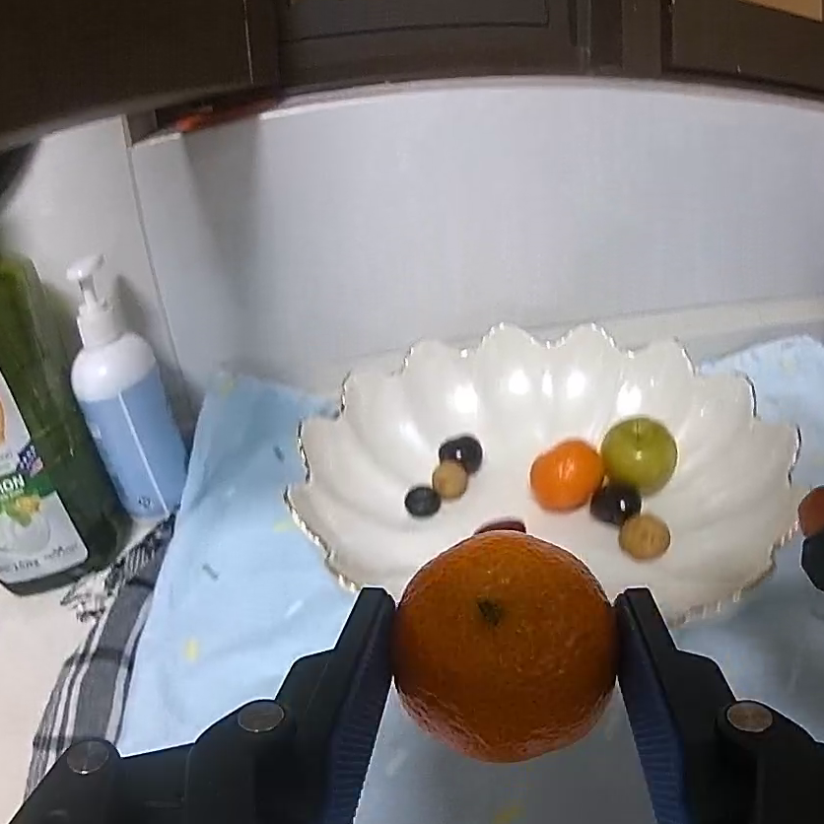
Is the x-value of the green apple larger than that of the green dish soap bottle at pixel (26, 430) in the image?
yes

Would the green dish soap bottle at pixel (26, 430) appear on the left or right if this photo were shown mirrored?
right

